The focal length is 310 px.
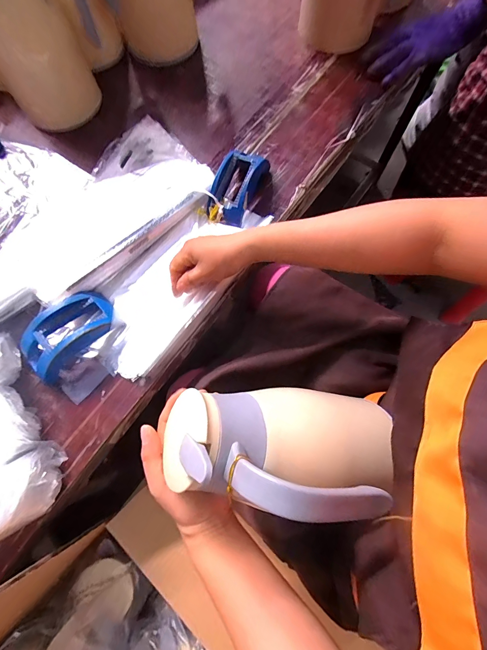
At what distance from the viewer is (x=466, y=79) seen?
61.0 cm

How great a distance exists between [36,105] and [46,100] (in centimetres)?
2.2

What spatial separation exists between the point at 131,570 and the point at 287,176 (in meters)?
0.666

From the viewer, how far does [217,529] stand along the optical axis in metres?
0.304

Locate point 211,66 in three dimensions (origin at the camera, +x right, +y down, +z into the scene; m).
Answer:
(-0.062, -0.498, 0.604)

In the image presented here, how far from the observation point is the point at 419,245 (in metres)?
0.320

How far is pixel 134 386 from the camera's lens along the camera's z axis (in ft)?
1.383

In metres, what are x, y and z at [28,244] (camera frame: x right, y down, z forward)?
(-0.332, -0.125, 0.485)

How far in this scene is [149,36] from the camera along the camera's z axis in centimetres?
57.1

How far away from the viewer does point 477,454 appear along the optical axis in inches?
7.51

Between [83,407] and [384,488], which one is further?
[83,407]

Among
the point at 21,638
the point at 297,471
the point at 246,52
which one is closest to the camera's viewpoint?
the point at 297,471

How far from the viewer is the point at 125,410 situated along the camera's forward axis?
413 millimetres

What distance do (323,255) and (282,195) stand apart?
0.203m

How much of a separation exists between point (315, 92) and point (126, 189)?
0.392m

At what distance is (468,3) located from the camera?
47.6 cm

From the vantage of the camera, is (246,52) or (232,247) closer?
(232,247)

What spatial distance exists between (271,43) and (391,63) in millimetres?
246

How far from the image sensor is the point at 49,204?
51.5cm

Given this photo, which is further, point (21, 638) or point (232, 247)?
point (21, 638)

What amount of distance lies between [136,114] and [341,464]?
65.4 cm

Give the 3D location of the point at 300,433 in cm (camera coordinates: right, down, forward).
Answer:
(5.6, 10.7, 31.0)

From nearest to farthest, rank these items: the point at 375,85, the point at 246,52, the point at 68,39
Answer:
the point at 68,39 < the point at 375,85 < the point at 246,52
